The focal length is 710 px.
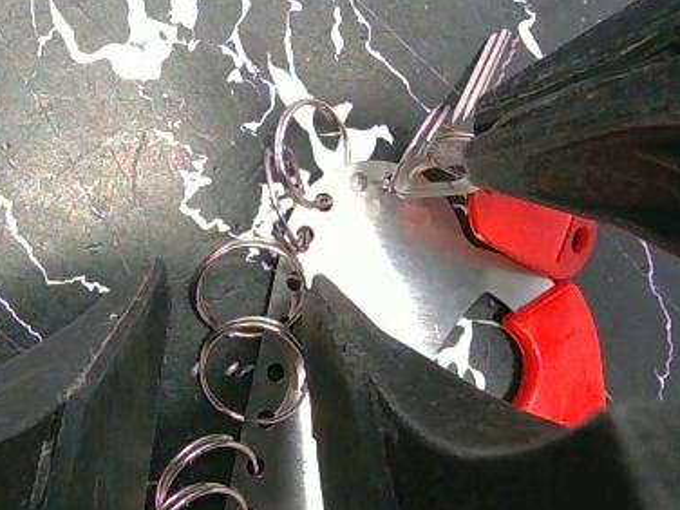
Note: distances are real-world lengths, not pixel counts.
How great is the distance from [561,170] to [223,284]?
7.1 cm

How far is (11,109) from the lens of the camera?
0.14 meters

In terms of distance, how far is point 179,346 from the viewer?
0.15m

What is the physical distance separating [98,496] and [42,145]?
0.08m

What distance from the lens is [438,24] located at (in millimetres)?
172

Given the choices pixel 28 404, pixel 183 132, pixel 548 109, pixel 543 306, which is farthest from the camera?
pixel 543 306

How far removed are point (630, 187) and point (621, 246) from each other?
0.07 meters

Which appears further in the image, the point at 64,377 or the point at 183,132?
the point at 183,132

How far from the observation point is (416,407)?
8.2cm

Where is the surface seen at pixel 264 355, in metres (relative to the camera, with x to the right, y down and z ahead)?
(-0.016, 0.021, 0.152)

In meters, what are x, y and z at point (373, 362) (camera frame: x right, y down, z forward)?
(0.004, 0.014, 0.097)

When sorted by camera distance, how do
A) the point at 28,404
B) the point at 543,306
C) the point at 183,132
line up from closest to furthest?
the point at 28,404
the point at 183,132
the point at 543,306

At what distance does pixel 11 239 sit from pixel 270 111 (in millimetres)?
62

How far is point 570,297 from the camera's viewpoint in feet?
0.58

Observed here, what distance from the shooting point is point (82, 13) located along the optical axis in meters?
0.14

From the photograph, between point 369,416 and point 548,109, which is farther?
point 548,109

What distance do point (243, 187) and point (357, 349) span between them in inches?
2.56

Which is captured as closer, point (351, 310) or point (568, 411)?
point (351, 310)

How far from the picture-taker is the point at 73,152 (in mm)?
143

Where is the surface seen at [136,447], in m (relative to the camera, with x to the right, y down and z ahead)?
(-0.033, 0.031, 0.113)

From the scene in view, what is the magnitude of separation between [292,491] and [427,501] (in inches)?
4.18

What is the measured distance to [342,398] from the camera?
9.7 centimetres

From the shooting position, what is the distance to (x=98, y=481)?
3.28 inches
